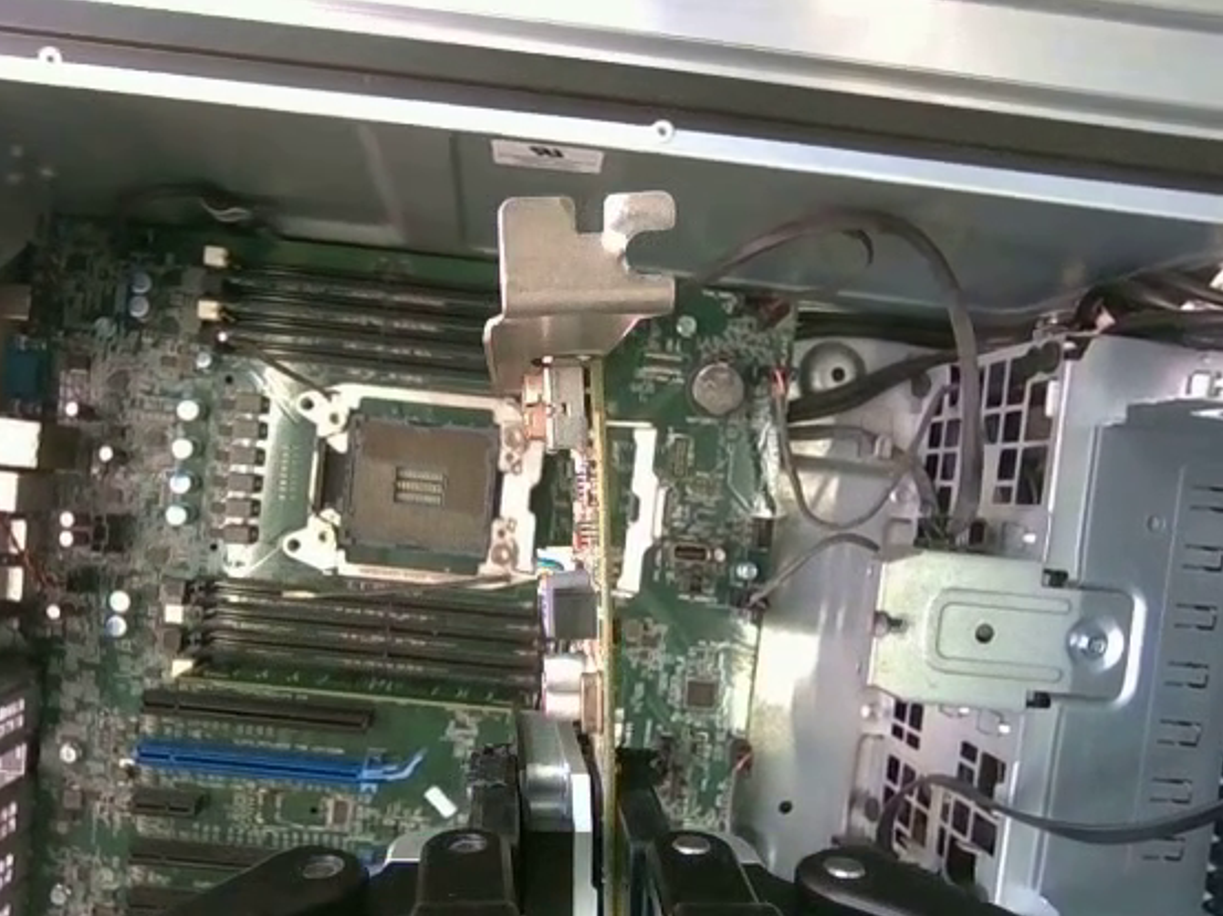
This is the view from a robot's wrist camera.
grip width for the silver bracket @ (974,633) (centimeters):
4.7
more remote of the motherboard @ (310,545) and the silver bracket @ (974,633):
motherboard
